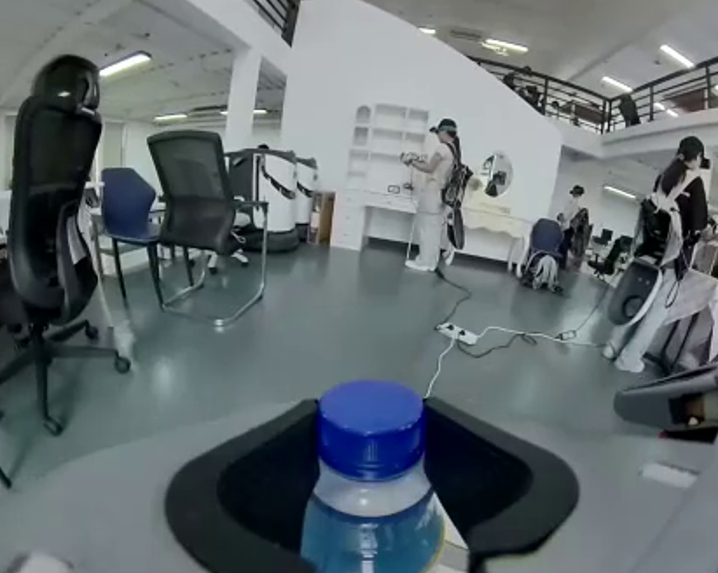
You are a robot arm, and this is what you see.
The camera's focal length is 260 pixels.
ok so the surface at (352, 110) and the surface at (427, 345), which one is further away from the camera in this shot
the surface at (352, 110)
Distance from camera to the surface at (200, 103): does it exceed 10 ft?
yes
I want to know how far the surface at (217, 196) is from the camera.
3.9 ft
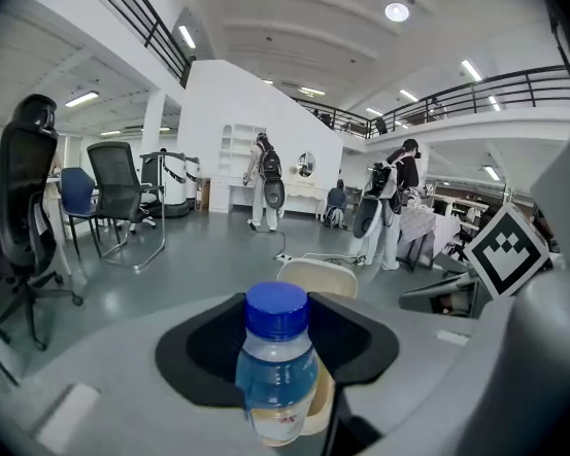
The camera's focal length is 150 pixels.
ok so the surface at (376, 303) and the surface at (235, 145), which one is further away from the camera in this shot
the surface at (235, 145)
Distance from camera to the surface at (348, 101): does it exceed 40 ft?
no
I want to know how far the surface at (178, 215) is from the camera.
7.4 ft
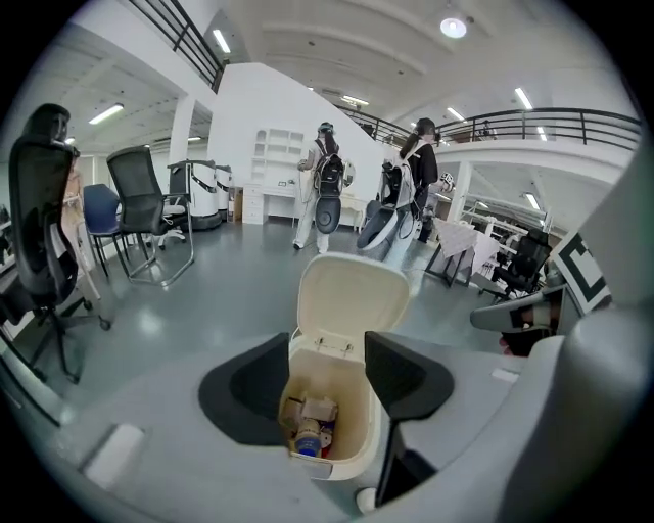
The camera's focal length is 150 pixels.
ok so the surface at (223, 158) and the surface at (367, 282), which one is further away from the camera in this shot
the surface at (223, 158)
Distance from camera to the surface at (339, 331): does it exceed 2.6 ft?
no
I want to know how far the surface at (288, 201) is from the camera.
11.1 ft
